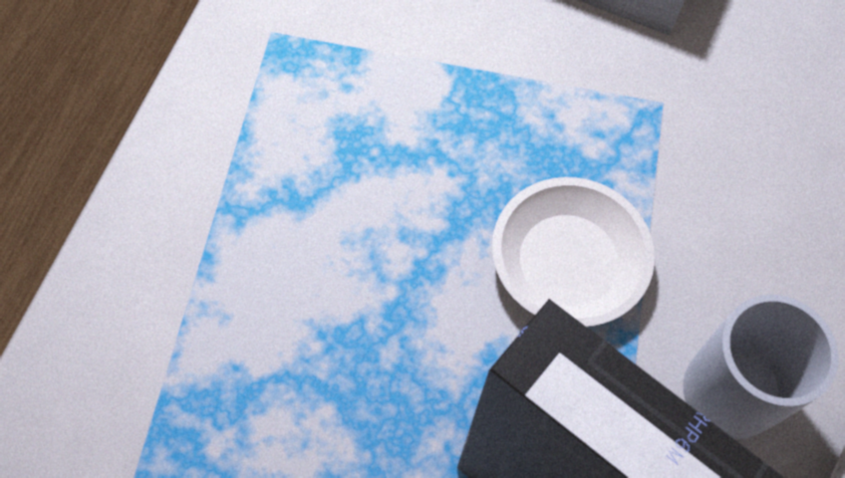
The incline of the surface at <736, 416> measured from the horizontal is 89°.
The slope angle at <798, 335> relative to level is 90°.
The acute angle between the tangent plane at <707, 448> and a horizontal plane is 0°.
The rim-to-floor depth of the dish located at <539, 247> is 1.3 cm.
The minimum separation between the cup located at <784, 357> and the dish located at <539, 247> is 3.7 cm.
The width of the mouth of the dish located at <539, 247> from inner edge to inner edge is 7.3 cm.
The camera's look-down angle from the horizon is 66°.
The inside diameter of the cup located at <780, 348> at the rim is 4.4 cm.
